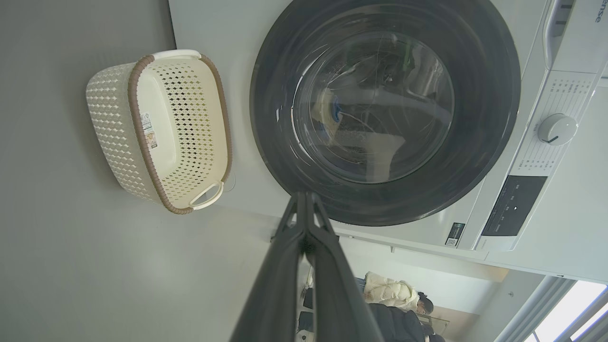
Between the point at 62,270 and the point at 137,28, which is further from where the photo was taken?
the point at 137,28

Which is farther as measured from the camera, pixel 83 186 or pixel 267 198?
pixel 267 198

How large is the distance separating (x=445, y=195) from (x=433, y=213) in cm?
4.5

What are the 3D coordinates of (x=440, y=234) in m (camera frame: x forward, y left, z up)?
(0.520, -0.311, -0.158)

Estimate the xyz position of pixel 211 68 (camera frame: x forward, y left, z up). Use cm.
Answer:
(45.0, 18.0, 18.9)

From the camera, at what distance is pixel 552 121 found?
0.390m

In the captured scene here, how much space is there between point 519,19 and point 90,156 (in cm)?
75.5

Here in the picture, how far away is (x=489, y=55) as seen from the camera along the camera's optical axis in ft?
1.186

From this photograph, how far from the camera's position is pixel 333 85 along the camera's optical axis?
50.5 cm

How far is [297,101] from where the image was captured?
0.510 m

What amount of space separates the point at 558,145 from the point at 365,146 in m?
0.347

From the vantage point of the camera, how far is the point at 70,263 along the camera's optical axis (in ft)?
1.245

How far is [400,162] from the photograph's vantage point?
19.52 inches

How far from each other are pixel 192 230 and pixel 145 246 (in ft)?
0.571

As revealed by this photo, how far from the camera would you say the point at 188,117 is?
1.727 feet

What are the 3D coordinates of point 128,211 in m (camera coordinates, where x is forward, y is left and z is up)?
(0.492, 0.377, -0.101)

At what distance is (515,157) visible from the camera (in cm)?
43.3

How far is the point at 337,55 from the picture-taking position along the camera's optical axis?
0.454 m

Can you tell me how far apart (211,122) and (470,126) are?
0.529 m

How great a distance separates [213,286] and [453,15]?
1.028 meters
